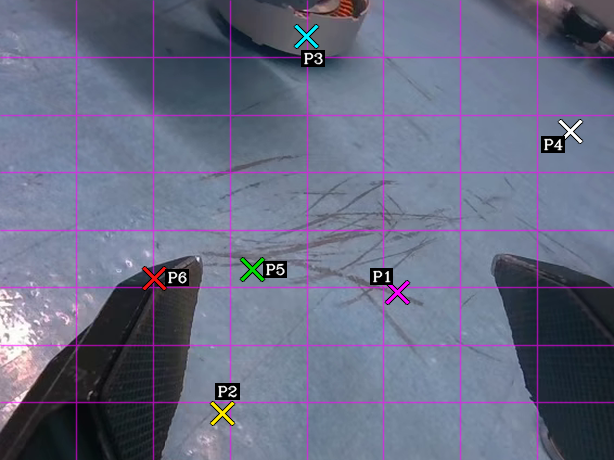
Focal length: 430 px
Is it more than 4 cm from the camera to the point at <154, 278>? yes
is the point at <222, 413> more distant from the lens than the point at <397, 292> no
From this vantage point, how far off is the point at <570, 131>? 33.3 cm
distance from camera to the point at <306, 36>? 23.1 cm
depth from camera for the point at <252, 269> 15.2 cm
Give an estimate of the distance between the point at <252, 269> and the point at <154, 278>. 7.2 cm
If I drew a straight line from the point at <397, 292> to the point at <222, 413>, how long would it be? 8.1 cm
